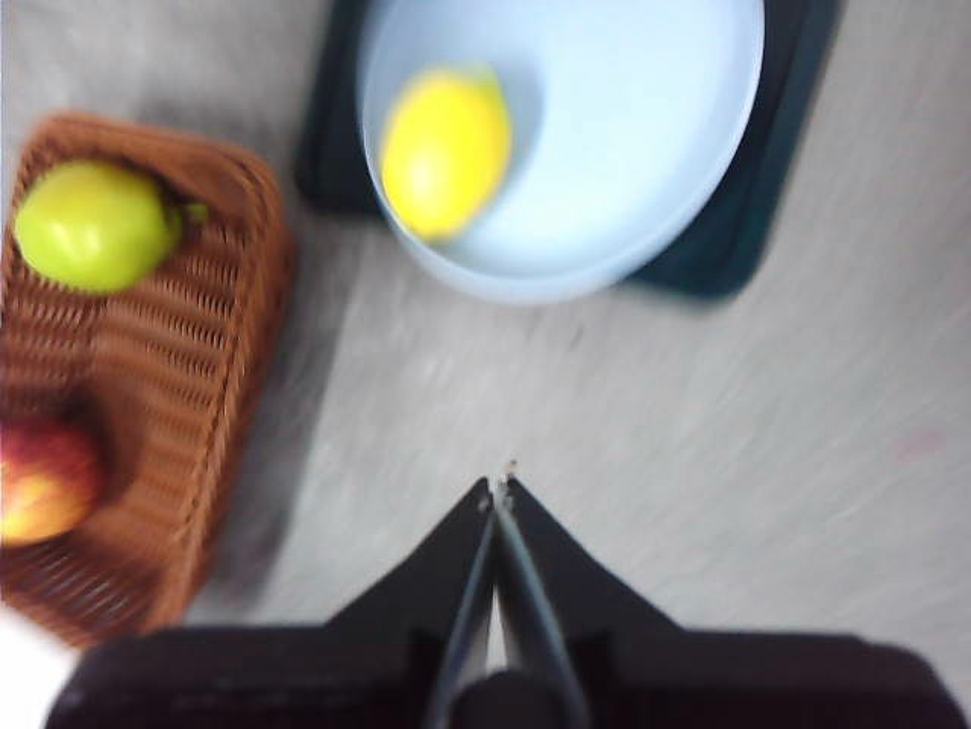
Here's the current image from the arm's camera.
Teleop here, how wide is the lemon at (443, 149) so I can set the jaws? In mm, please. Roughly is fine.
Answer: 62
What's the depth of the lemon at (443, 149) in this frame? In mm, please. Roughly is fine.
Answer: 313
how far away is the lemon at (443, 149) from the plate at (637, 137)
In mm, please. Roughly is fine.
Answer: 92
